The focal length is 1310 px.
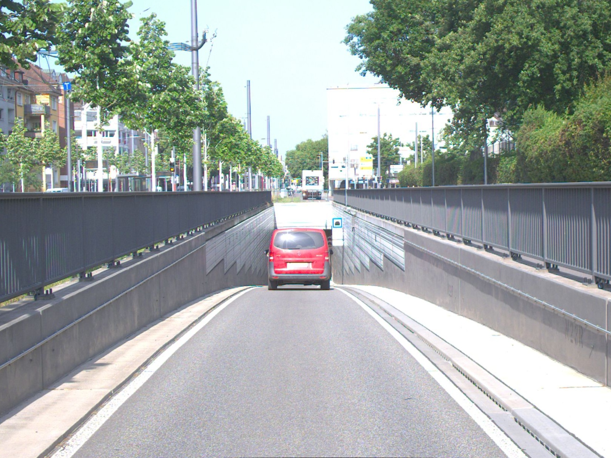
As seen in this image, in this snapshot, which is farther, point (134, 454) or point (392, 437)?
point (392, 437)

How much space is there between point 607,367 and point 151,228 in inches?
406

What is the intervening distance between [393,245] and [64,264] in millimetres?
27758

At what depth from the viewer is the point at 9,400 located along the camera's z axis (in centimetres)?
969

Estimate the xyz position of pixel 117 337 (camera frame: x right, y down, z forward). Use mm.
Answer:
(-2171, 1249, 15111)

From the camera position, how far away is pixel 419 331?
18.2 m

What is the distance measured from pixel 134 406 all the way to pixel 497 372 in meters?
3.85

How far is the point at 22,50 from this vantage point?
15533 mm

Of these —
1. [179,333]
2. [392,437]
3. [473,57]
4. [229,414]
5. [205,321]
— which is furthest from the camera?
[473,57]

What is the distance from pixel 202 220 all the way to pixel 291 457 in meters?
22.7

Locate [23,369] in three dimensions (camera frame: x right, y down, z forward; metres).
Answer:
(-2.19, 1.08, 10.20)

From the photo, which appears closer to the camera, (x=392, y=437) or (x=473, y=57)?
(x=392, y=437)

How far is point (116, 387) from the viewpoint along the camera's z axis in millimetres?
11429

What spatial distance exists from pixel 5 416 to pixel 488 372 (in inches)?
198

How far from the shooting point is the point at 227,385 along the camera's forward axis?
1195cm

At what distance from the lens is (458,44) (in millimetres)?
65192

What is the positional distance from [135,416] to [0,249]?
1752 mm

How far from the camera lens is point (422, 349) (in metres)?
15.4

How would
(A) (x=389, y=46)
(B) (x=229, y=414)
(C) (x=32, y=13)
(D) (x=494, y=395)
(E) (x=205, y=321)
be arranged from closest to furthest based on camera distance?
(B) (x=229, y=414) → (D) (x=494, y=395) → (C) (x=32, y=13) → (E) (x=205, y=321) → (A) (x=389, y=46)

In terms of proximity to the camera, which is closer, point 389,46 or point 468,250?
point 468,250

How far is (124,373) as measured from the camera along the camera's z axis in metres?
12.6

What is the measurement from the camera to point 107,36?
84.1ft

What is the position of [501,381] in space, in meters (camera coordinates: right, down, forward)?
(1.78, 1.39, 11.92)
